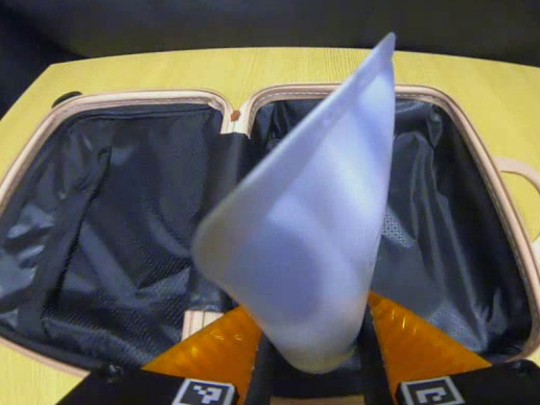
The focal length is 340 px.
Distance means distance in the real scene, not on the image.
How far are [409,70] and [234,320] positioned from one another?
426mm

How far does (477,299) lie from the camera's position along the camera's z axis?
0.20m

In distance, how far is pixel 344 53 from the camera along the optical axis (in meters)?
0.42

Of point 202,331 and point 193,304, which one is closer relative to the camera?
point 202,331

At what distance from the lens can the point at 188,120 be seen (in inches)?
11.60

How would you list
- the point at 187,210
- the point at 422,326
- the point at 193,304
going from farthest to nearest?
the point at 187,210 > the point at 193,304 > the point at 422,326

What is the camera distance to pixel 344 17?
0.39 meters

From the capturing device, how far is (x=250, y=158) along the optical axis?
25.0 cm

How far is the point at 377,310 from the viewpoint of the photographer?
12.6 centimetres

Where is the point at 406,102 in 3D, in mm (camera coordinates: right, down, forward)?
(135, -111, 293)

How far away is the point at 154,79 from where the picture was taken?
428 millimetres

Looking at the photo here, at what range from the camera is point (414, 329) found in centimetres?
10.7

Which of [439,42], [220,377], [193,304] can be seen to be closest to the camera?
[220,377]

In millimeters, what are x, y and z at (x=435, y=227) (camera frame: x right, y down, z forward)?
(141, 28, 261)

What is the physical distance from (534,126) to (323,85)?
30.9 cm

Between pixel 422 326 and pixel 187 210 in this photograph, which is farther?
pixel 187 210

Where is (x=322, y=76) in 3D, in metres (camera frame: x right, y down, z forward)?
(0.065, -0.185, 0.396)

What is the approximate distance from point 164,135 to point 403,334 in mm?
267

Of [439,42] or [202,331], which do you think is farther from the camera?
[439,42]

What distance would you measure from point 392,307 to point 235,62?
42.1 cm

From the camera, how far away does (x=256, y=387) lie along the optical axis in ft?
0.27

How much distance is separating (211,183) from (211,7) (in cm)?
34.1

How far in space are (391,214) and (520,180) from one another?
0.17m
